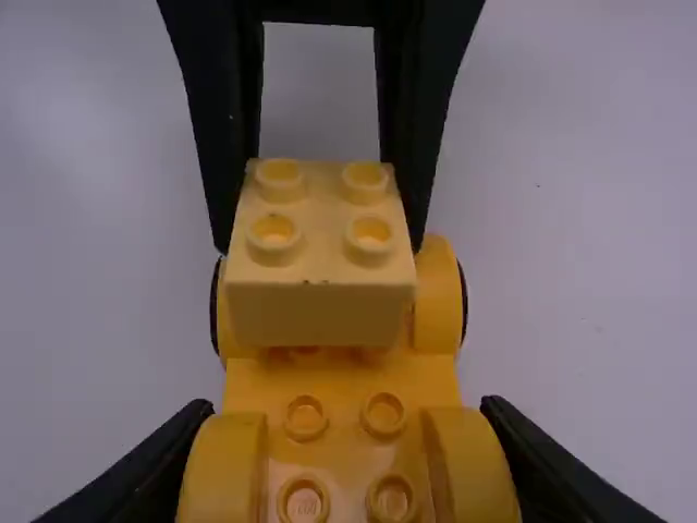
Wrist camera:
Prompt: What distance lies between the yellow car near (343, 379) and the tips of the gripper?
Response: ~0.013 metres

